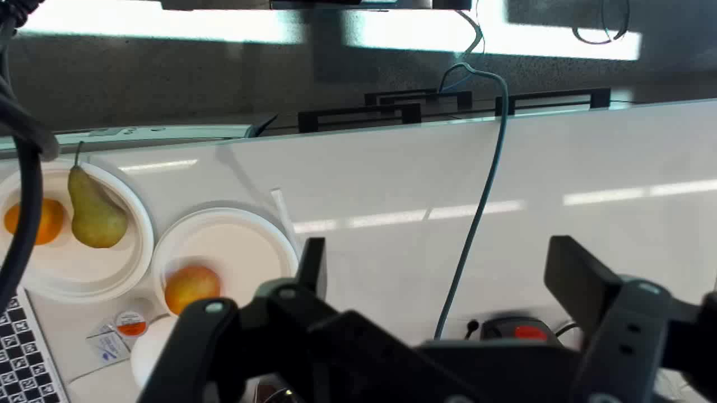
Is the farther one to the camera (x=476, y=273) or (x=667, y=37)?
(x=667, y=37)

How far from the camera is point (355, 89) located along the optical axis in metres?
1.276

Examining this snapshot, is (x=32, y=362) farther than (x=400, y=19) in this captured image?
No

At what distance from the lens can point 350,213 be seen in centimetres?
59.1

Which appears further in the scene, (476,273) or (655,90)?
(655,90)

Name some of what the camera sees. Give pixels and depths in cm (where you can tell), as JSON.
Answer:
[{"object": "counter", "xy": [369, 184], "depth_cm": 58.2}, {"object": "cable", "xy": [482, 202]}]

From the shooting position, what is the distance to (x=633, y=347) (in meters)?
0.086

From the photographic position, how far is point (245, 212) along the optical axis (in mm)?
558

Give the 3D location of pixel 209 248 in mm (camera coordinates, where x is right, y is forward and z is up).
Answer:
(-211, 574, -63)

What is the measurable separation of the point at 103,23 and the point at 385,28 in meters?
0.809

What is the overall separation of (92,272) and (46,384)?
19.8 cm

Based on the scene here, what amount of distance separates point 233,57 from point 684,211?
1146 millimetres

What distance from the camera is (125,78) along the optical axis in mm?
1212

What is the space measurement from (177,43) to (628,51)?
140.6 centimetres

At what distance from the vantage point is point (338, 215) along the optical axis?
0.590m

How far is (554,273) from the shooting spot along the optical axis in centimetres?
15.5

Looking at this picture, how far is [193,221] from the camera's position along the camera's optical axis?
1.806 feet

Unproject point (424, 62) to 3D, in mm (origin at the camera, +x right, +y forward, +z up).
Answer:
(198, 1275, 438)
